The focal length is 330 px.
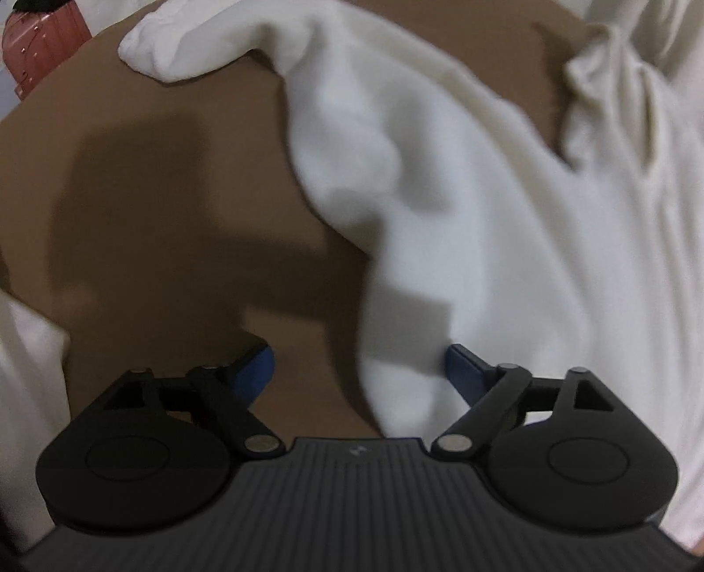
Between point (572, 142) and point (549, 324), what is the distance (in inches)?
6.43

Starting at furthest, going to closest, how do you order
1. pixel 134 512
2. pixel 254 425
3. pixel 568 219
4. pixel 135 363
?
1. pixel 568 219
2. pixel 135 363
3. pixel 254 425
4. pixel 134 512

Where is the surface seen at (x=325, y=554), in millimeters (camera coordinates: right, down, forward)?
(-5, 42, 38)

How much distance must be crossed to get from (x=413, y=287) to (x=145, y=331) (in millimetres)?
125

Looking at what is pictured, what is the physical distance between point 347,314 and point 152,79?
21.4 cm

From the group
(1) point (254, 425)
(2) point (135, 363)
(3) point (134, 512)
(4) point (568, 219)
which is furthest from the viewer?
(4) point (568, 219)

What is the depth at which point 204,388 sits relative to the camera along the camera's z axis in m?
0.082

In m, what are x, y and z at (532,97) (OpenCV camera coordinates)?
(0.153, -0.163, 0.220)

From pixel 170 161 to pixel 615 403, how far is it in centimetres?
22.1

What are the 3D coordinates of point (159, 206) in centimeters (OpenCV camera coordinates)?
(-10.1, -4.1, 14.4)

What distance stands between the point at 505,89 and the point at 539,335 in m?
0.200

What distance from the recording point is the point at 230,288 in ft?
0.459

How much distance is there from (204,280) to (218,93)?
0.404ft

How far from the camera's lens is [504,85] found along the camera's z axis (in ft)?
0.709

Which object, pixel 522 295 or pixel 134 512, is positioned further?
pixel 522 295

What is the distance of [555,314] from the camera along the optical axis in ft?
0.521

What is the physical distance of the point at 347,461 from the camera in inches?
2.34

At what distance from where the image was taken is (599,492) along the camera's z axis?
0.133 feet

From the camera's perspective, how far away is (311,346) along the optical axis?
5.51 inches

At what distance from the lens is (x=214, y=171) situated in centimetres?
15.3

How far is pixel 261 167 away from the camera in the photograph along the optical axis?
0.516ft

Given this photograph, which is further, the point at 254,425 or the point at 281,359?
the point at 281,359
